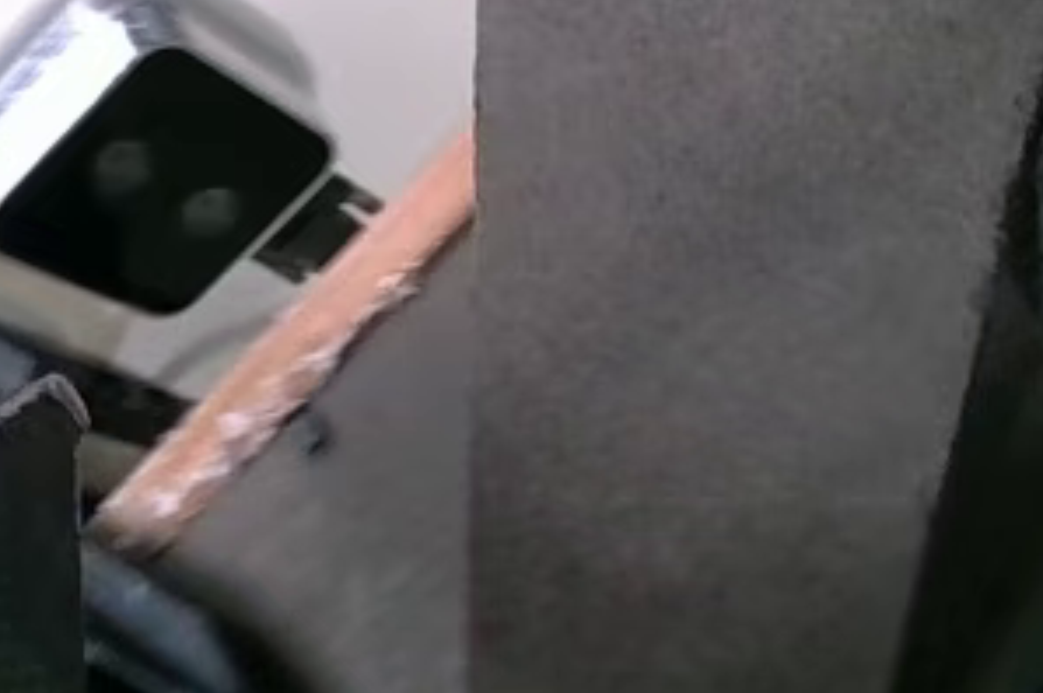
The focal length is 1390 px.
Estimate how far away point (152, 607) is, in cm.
14.8
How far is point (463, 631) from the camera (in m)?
0.121
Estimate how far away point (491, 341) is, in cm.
10.2
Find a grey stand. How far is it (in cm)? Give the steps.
Position in the image: (789, 78)
Edges: (476, 29), (1018, 169)
Apparent size = √((1018 − 476)² + (169 − 29)²) = 560 px
True size ≈ 3.6 cm
Depth = focal length × true size ÷ apparent size = 1390 × 3.6 ÷ 560 = 8.9 cm
